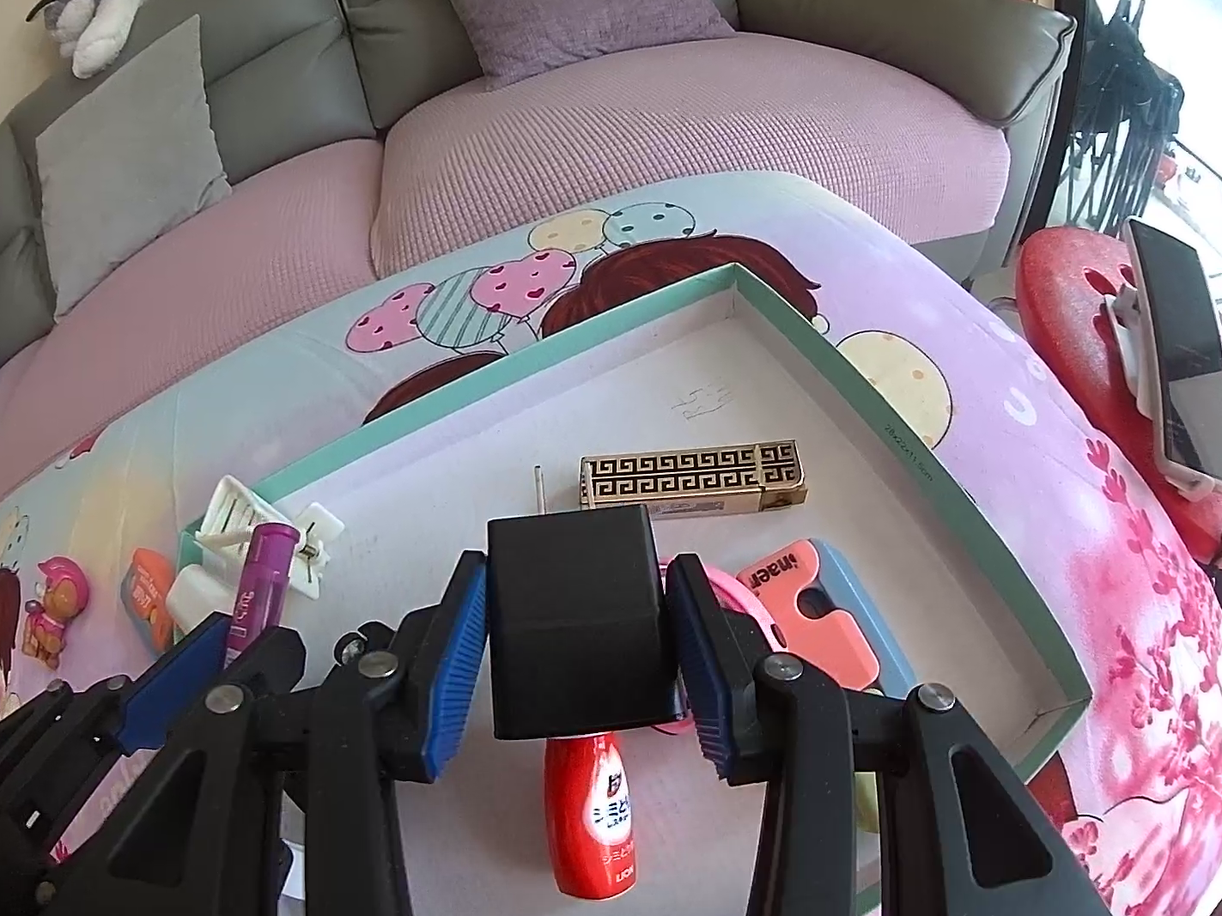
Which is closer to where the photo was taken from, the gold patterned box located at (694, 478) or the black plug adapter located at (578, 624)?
black plug adapter
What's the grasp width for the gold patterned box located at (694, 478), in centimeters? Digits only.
2.4
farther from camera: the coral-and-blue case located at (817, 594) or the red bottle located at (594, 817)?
coral-and-blue case
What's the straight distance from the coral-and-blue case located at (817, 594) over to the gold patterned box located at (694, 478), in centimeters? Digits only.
6.1
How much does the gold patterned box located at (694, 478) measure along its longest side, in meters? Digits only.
0.081
